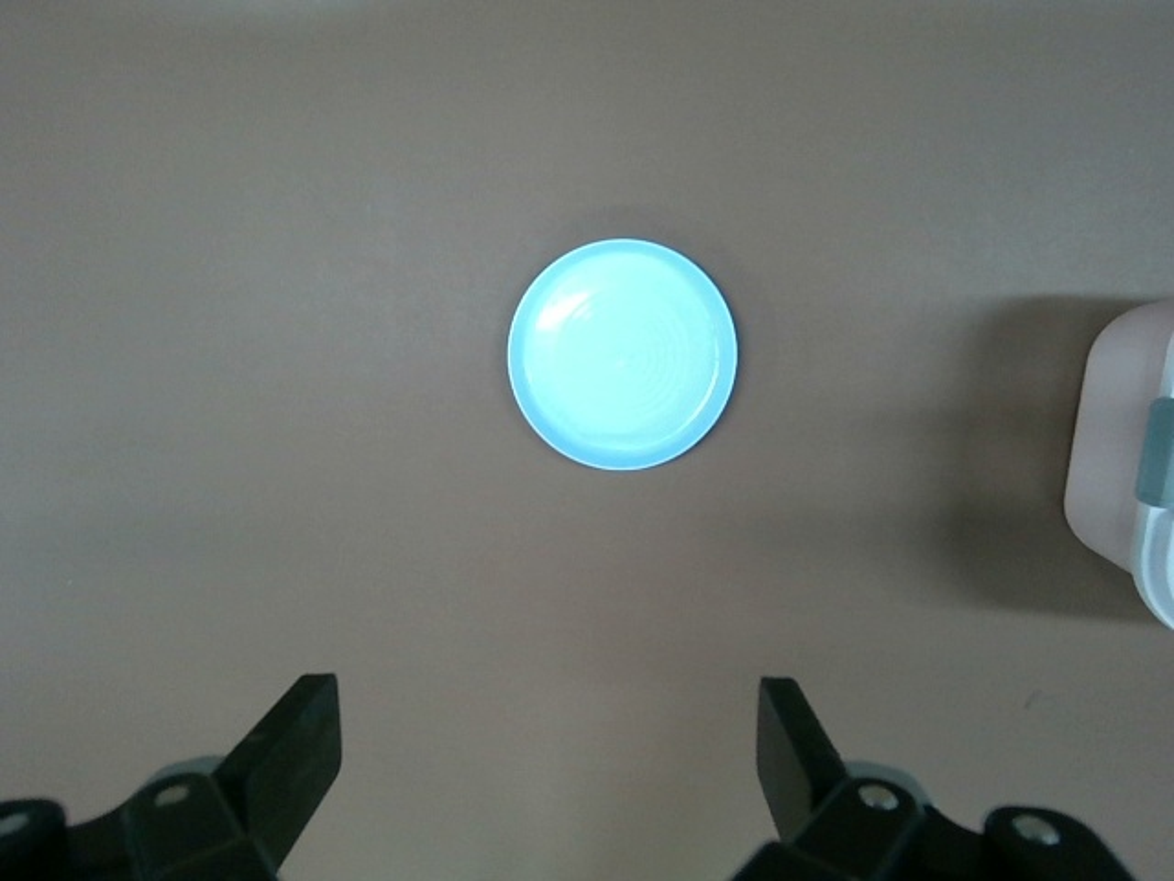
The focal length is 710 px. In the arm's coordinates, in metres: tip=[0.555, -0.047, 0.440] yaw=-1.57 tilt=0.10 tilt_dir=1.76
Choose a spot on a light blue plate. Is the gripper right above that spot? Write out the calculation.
Light blue plate: at (620, 334)
Where the gripper would land: (632, 467)
Gap right in the image ≈ -0.008 m
Gap up in the image ≈ 0.109 m
Image right, in the arm's axes = (cos(yaw), sin(yaw)) = (cos(-1.57), sin(-1.57)) = (0.001, -1.000)
Image up, in the arm's axes = (-sin(yaw), cos(yaw)) = (1.000, 0.001)
Move = gap right × image right + gap up × image up = -0.008 × (0.001, -1.000) + 0.109 × (1.000, 0.001) = (0.109, 0.008) m
Target = tip + move = (0.555, -0.047) + (0.109, 0.008) = (0.664, -0.039) m
Distance to move = √(0.109² + 0.008²) = 0.109 m
Lined up (within 0.02 m)? 0.109 ≥ 0.02, so no
